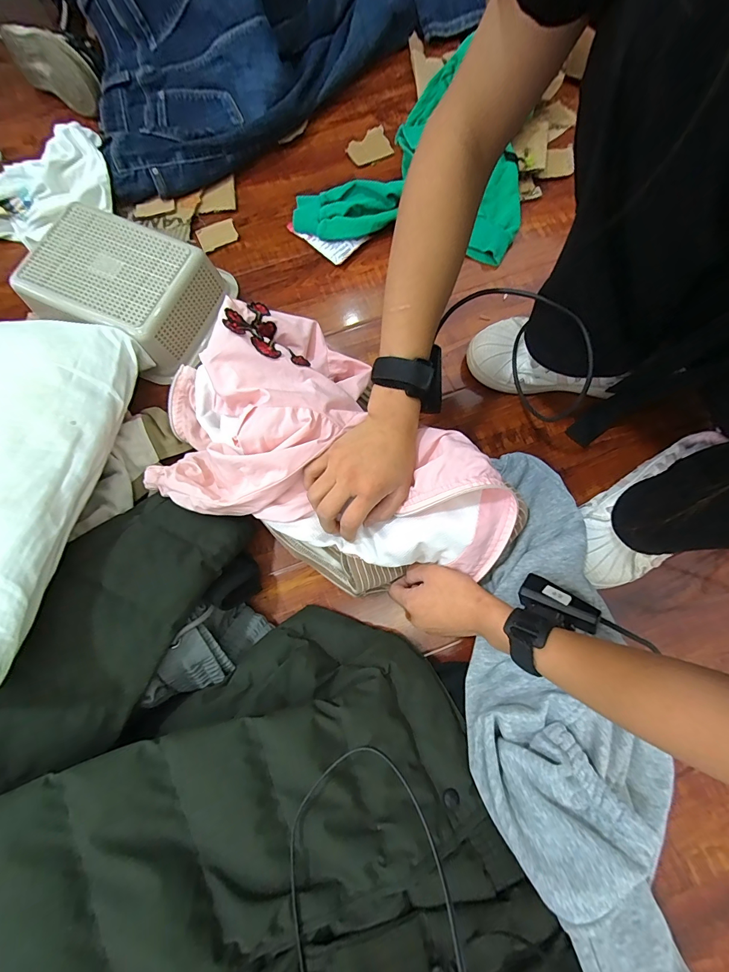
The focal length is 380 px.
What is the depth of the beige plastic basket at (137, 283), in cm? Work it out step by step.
Edge pixels: (41, 240), (209, 336)
True size ≈ 26.9 cm
Apparent size = √((209 − 41)² + (336 − 240)²) = 193 px
Depth = focal length × true size ÷ apparent size = 380 × 26.9 ÷ 193 = 53.0 cm
